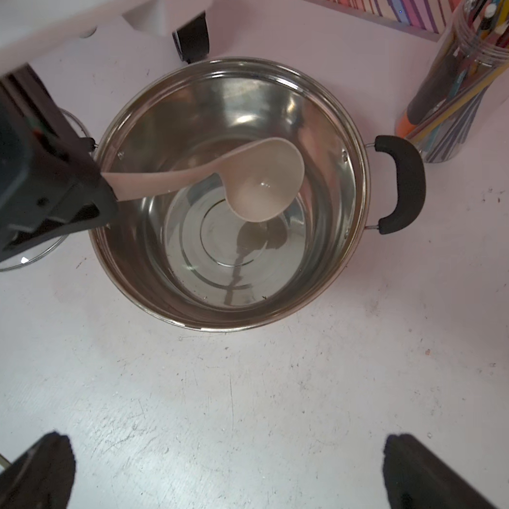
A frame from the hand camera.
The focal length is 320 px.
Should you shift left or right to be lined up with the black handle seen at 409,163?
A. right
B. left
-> A
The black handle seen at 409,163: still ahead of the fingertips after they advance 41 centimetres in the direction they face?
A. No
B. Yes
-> A
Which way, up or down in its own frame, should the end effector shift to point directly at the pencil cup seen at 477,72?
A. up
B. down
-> A
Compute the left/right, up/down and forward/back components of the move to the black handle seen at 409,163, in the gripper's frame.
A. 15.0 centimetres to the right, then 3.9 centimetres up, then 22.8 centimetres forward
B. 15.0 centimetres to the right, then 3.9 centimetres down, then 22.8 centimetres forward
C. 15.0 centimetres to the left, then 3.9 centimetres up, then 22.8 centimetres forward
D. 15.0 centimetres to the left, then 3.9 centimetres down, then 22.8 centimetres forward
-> A
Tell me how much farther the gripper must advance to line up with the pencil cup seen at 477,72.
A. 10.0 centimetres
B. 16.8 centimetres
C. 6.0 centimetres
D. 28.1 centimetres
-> D
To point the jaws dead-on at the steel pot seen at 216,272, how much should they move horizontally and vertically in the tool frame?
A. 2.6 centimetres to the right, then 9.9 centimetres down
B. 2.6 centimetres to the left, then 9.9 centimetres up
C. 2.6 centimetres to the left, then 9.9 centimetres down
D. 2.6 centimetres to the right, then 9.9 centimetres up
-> C
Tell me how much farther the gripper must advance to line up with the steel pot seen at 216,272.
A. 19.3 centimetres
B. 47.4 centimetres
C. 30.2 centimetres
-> C
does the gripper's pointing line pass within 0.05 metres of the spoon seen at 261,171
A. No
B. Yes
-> B
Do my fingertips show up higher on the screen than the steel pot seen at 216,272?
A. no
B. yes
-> A
